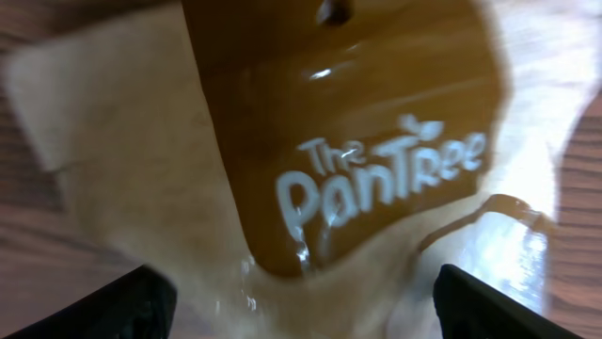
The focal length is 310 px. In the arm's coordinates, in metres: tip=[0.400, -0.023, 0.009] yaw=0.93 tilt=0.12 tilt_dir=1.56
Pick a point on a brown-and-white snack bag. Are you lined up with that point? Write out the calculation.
Brown-and-white snack bag: at (352, 172)
Spot straight below the gripper: (296, 255)
Offset right in the picture ≈ 0.018 m
Offset up in the picture ≈ 0.029 m
Picture right, in the arm's axes = (cos(yaw), sin(yaw)) = (cos(0.93), sin(0.93)) = (0.598, 0.802)
Picture up, in the arm's axes = (-sin(yaw), cos(yaw)) = (-0.802, 0.598)
Move = offset right × picture right + offset up × picture up = 0.018 × (0.598, 0.802) + 0.029 × (-0.802, 0.598) = (-0.012, 0.032) m
Goal = tip + move = (0.400, -0.023) + (-0.012, 0.032) = (0.388, 0.009) m
Length of the move = √((-0.012)² + 0.032²) = 0.034 m
Lined up (within 0.02 m)? 0.034 ≥ 0.02, so no
